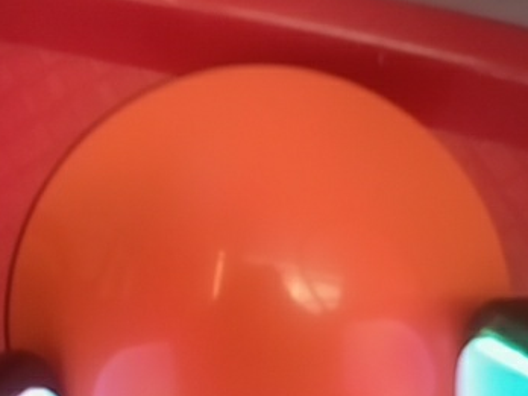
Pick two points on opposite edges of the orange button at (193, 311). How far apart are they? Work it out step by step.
Actual span ≈ 6.4 cm
Opposite edges: (9, 311), (468, 311)
Span in pixels = 468 - 9 = 459 px
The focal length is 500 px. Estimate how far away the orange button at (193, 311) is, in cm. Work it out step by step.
Depth = focal length × actual span / span in pixels = 500 × 6.4 / 459 = 7.0 cm
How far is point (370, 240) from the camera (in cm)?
7.0
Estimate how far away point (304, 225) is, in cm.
7.0
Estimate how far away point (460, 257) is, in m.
0.07
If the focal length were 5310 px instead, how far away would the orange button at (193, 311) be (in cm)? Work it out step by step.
Depth = focal length × actual span / span in pixels = 5310 × 6.4 / 459 = 74.0 cm
